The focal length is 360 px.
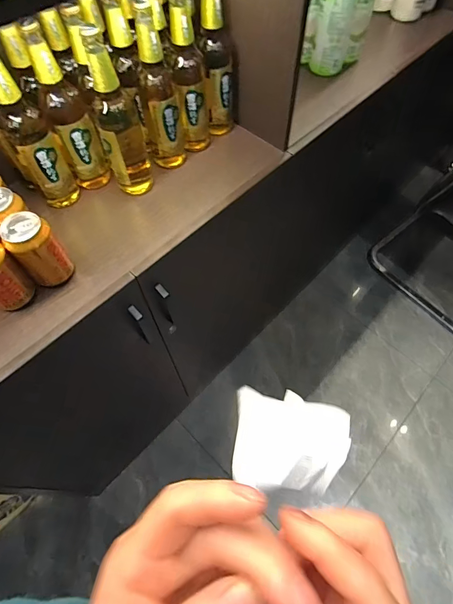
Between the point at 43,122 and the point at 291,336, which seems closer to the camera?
the point at 43,122

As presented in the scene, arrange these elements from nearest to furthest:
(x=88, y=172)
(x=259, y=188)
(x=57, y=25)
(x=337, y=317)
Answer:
(x=57, y=25) < (x=88, y=172) < (x=259, y=188) < (x=337, y=317)

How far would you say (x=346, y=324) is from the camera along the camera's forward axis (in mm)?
1546

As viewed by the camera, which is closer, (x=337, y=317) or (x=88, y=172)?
(x=88, y=172)

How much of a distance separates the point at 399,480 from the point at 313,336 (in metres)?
0.58

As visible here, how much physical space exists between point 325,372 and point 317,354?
77mm

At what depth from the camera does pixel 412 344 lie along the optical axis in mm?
1489

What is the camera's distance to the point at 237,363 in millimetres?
1439

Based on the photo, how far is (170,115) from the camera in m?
0.61

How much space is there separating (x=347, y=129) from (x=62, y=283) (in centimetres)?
96.6

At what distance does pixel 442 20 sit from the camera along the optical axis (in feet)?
3.30

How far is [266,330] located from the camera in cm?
148.1

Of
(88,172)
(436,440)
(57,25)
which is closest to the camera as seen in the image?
(57,25)

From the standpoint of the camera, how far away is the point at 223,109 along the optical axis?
69.8 centimetres

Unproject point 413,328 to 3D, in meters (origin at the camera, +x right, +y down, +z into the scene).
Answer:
(0.788, 0.110, 1.514)

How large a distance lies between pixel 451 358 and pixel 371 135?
96.4 centimetres

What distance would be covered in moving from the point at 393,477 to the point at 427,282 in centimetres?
87.6

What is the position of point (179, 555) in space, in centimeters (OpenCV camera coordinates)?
(-2.0, 10.6, 15.6)

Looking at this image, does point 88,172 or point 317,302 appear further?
point 317,302

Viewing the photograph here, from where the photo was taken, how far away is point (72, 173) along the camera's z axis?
631 mm

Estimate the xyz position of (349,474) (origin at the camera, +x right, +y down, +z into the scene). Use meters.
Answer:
(0.421, 0.589, 1.260)

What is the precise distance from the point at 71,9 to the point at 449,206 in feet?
4.11

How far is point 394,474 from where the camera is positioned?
4.140 ft
